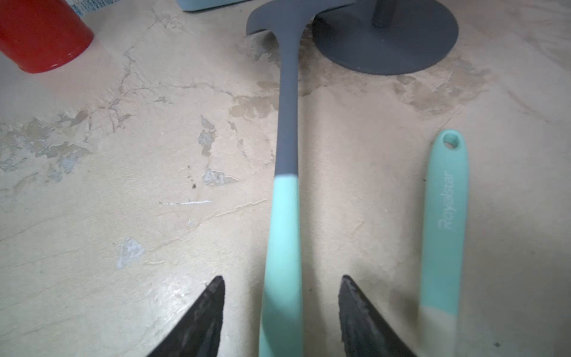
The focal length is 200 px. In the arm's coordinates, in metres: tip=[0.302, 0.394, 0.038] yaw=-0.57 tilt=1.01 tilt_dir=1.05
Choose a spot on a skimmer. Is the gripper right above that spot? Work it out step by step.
Skimmer: pixel (286, 123)
Going straight down, the gripper lands at: (283, 291)
Gap right in the picture: about 0.003 m
Gap up in the picture: about 0.090 m
Picture right, in the arm's axes = (cos(yaw), sin(yaw)) = (cos(-0.57), sin(-0.57)) = (0.842, -0.540)
Picture up, in the arm's axes = (-sin(yaw), cos(yaw)) = (0.540, 0.842)
Move = gap right * picture right + gap up * picture up = 0.003 * (0.842, -0.540) + 0.090 * (0.540, 0.842) = (0.051, 0.074) m
Target = tip + move = (0.302, 0.394) + (0.051, 0.074) = (0.353, 0.468) m
Distance to move = sqrt(0.051^2 + 0.074^2) = 0.090 m
Lined up (within 0.02 m)? 0.090 >= 0.02, so no
